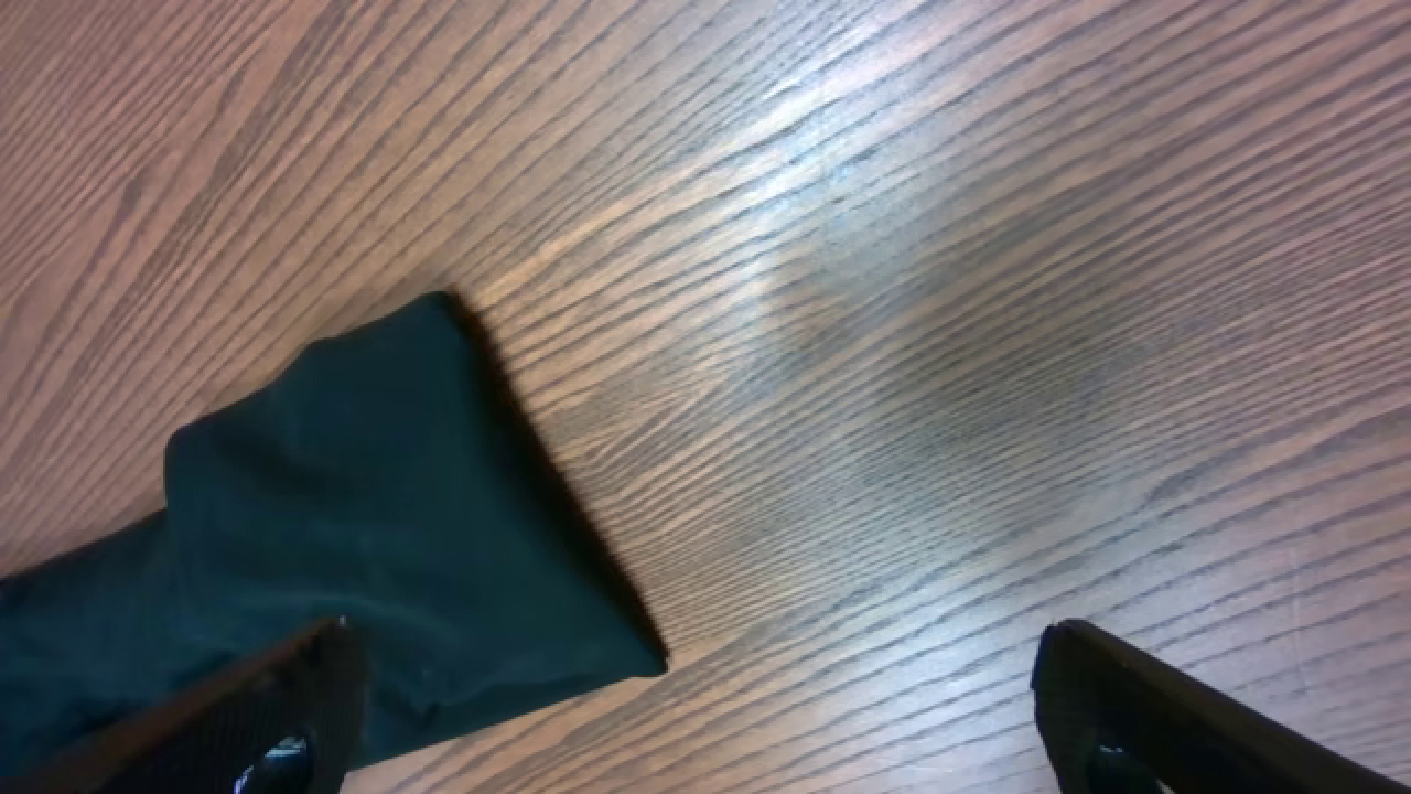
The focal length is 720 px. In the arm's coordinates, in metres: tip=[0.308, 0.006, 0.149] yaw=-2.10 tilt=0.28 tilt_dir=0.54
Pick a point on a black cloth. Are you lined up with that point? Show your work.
Black cloth: pixel (369, 503)
Where the gripper would land: (817, 366)
Offset right in the picture ≈ -0.173 m
Offset up in the picture ≈ -0.064 m
Picture right, in the arm's axes = (cos(yaw), sin(yaw)) = (cos(-2.10), sin(-2.10)) = (-0.505, -0.863)
Picture up, in the arm's axes = (-sin(yaw), cos(yaw)) = (0.863, -0.505)
Move = offset right × picture right + offset up × picture up = -0.173 × (-0.505, -0.863) + (-0.064) × (0.863, -0.505) = (0.032, 0.182) m
New position = tip + move = (0.308, 0.006) + (0.032, 0.182) = (0.340, 0.188) m
Length of the move = √(0.032² + 0.182²) = 0.185 m
Lined up (within 0.02 m)? 0.185 ≥ 0.02, so no
